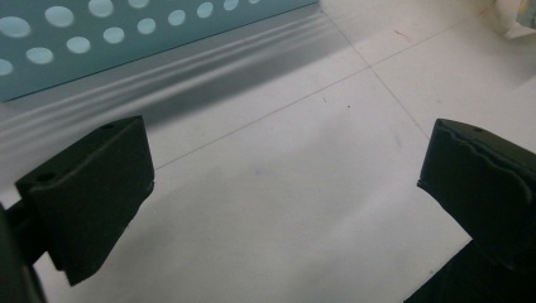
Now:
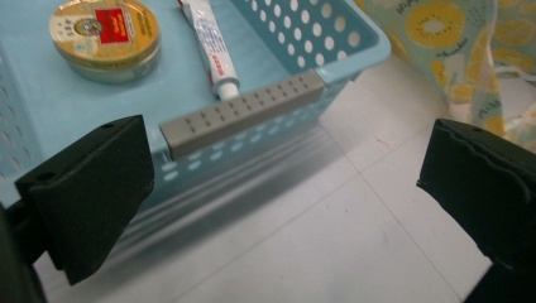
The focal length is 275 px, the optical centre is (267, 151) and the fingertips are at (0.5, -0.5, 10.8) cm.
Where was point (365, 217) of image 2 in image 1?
[373, 116]
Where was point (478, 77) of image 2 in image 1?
out of view
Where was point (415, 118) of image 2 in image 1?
[447, 10]
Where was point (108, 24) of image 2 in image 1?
out of view
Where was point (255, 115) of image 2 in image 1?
out of view
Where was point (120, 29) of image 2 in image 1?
out of view
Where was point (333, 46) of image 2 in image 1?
out of view
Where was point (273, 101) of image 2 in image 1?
out of view
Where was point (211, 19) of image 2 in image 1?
out of view
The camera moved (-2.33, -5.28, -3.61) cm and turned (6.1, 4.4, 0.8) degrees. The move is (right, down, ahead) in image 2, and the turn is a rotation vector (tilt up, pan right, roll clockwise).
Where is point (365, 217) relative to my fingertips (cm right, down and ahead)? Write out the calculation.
Same point in image 1: (373, 116)
Lens distortion: small
With the camera's turn undone = (373, 116) rotated by (-6.1, -4.4, -0.8) degrees = (348, 145)
Shift in y = 145 - 217 = -72 px
Pixels from centre = 145 - 151 = -6 px
Depth = (focal length * move down - pixels from centre * move ahead) / shift = (275 * (-5.28) - (-6) * (-3.61)) / (-72) = (-1452 - 21.66) / (-72) = -1473.66 / (-72) = 20.5 cm
Right of the camera = (x - centre x) * depth / focal length = (365 - 267) * 20.5 / 275 = 7.3 cm
Down from the camera = (y - centre y) * depth / focal length = (217 - 151) * 20.5 / 275 = 4.9 cm
From the fingertips = (right, down, depth) - fingertips = (7.3, 4.9, 20.5) - (0.5, -0.5, 10.8) = (6.8, 5.4, 9.7) cm
Between the fingers? no
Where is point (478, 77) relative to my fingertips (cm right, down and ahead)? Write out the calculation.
Same point in image 1: out of view, so can't triangulate
Depth ≈ 23.1 cm
Right of the camera ≈ 17.9 cm
Down from the camera ≈ -6.3 cm
From the fingertips = (right, down, depth) - fingertips = (17.9, -6.3, 23.1) - (0.5, -0.5, 10.8) = (17.4, -5.8, 12.3) cm
Between the fingers? no
